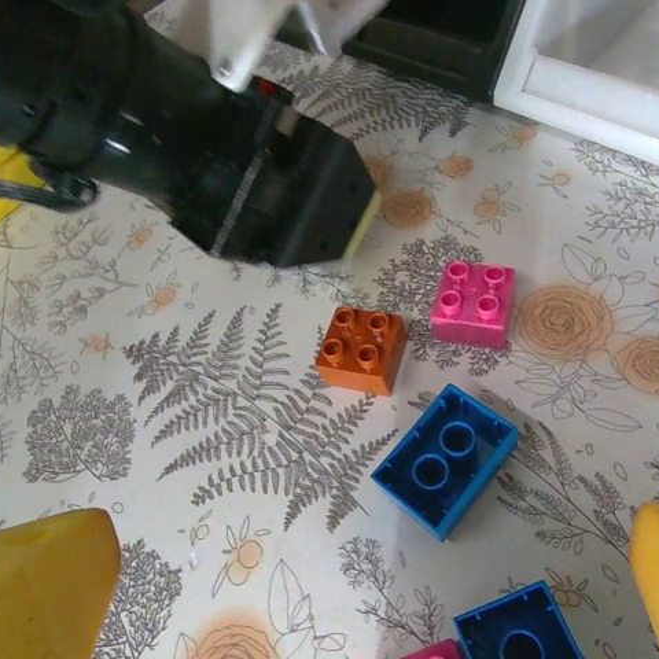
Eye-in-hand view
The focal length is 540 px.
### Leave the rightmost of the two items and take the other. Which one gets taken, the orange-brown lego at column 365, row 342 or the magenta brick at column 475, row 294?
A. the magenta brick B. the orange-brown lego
B.

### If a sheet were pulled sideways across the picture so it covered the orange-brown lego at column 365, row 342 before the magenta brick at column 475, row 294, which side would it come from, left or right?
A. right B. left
B.

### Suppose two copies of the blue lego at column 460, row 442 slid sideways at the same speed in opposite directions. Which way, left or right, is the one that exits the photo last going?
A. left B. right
A.

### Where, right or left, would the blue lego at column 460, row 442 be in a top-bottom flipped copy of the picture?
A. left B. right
B.

